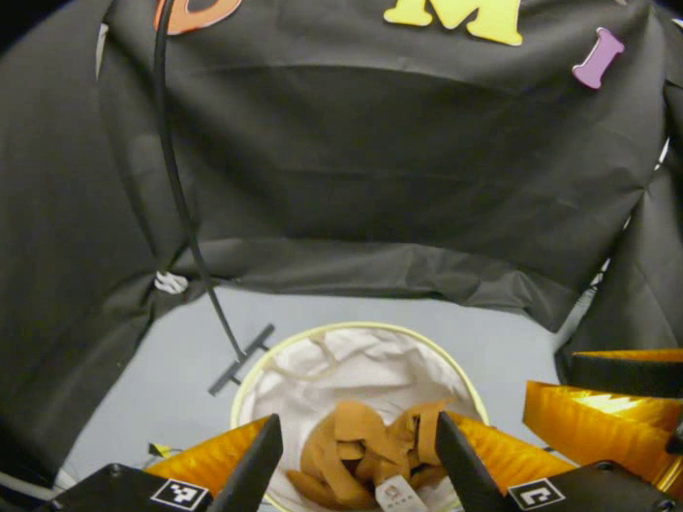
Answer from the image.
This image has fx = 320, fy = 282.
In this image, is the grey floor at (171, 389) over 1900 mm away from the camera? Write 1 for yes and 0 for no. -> 0
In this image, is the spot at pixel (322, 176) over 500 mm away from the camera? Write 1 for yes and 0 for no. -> 1
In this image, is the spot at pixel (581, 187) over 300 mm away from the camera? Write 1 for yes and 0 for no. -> 1
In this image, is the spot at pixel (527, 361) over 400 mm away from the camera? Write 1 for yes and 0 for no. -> 1
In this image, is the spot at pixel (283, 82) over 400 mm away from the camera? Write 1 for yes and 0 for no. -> 1
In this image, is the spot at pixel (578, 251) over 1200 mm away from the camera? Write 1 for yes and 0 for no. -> 0
